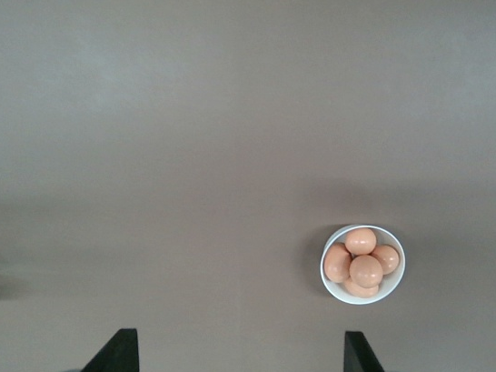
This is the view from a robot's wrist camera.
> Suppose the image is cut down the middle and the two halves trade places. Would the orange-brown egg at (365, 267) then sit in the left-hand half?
yes
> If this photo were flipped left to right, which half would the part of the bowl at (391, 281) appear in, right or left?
left
